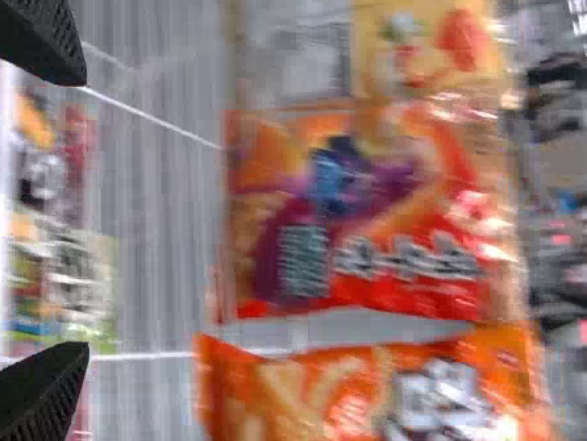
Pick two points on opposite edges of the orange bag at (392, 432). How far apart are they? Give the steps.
True size ≈ 20.3 cm
Edge pixels: (210, 438), (548, 427)
Size in pixels = sqrt((548 - 210)^2 + (438 - 427)^2) = 338 px
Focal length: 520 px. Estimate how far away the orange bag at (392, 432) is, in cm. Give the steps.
Depth = focal length * true size / size in pixels = 520 * 20.3 / 338 = 31.2 cm
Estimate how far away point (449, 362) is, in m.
0.322
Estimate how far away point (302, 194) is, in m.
0.374
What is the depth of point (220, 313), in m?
0.393
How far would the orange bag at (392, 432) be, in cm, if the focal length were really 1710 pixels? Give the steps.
Depth = focal length * true size / size in pixels = 1710 * 20.3 / 338 = 102.7 cm
